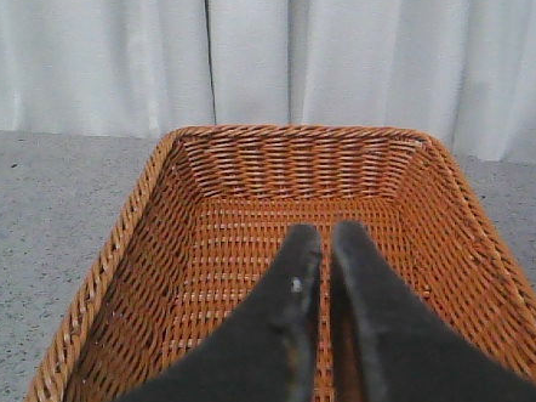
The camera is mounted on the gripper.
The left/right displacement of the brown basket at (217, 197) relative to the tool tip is nine centimetres to the left.
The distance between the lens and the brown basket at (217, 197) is fifty-two centimetres.
